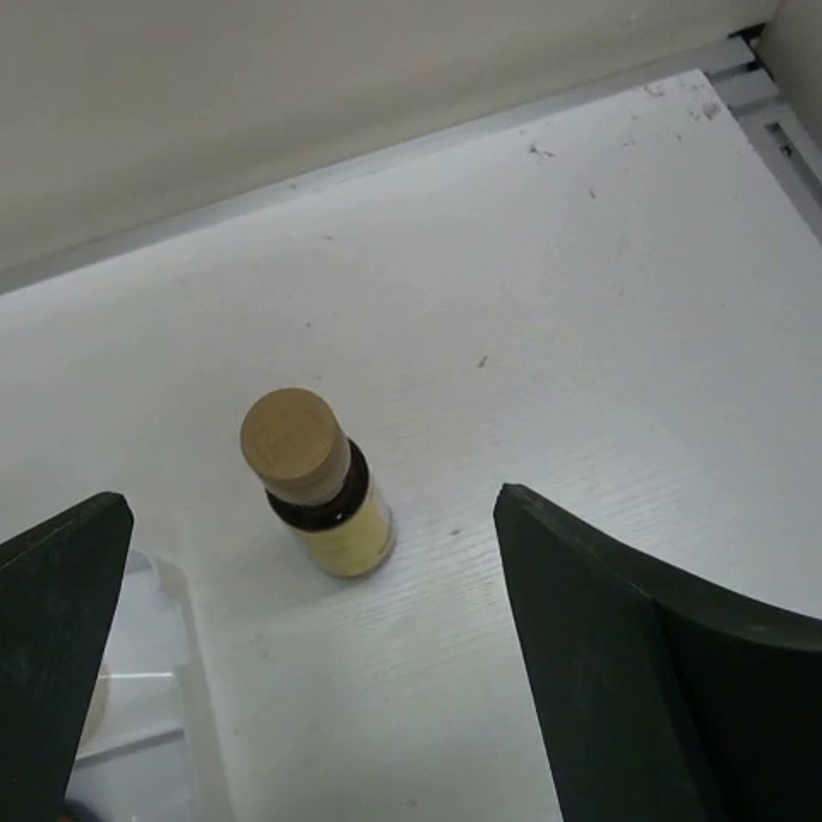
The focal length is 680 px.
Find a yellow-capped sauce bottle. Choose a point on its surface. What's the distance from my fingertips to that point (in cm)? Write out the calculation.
Where the fingertips would meet: pixel (310, 504), depth ~ 14.9 cm
Yellow-capped sauce bottle: pixel (314, 471), depth ~ 18.5 cm
Ahead = object depth - fingertip depth = 18.5 - 14.9 = 3.6 cm
Right of the fingertips ~ 0.0 cm
Down from the fingertips ~ -0.4 cm
Distance = sqrt(ahead**2 + right**2 + down**2) = sqrt(3.6**2 + 0.0**2 + (-0.4)**2) = 3.6 cm
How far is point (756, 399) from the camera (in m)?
0.325
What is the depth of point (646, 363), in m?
0.338
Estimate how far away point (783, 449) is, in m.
0.315
